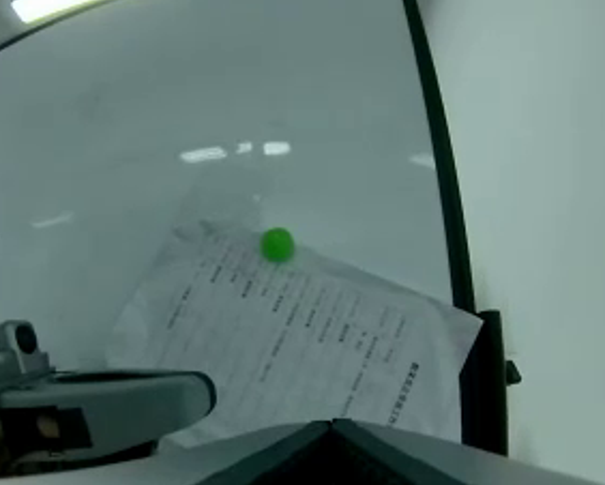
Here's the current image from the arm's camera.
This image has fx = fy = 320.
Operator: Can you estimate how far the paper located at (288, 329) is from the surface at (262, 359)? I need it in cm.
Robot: 3.5 cm
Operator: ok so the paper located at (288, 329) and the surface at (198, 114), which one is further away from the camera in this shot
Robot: the surface at (198, 114)
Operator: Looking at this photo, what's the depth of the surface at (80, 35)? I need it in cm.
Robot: 47.5 cm
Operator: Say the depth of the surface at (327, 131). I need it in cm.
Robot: 33.8 cm
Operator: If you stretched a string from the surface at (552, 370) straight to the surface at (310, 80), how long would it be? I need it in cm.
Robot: 41.8 cm
